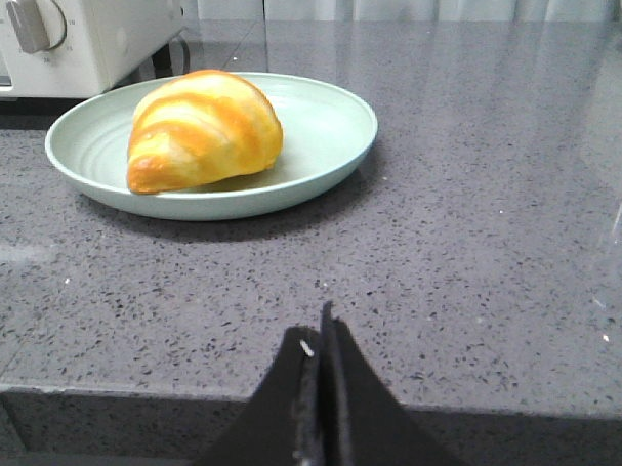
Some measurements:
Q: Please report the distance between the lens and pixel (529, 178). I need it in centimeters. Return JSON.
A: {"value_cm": 30.6}
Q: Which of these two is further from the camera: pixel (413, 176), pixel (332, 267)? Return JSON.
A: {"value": "pixel (413, 176)"}
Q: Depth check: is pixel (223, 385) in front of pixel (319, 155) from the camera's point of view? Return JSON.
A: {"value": true}
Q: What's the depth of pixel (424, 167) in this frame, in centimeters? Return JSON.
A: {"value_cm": 31.9}
